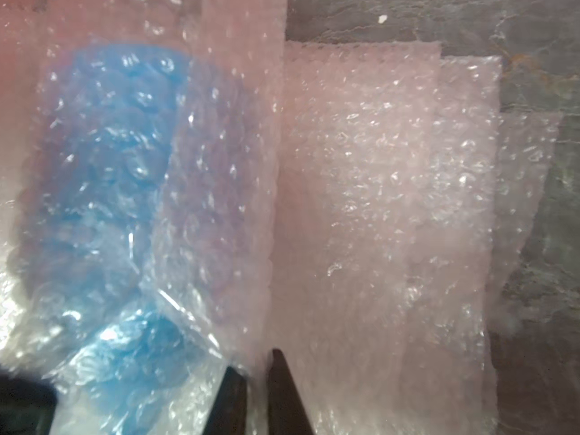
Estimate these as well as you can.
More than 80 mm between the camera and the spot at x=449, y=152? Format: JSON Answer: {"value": true}
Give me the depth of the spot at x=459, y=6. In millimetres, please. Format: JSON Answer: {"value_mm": 229}
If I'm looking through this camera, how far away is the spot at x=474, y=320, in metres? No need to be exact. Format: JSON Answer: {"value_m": 0.15}
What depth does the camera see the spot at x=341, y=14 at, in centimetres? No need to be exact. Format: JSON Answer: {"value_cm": 22}
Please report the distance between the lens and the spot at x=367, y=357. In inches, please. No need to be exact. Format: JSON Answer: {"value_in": 6}
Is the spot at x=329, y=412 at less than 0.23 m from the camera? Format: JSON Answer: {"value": true}
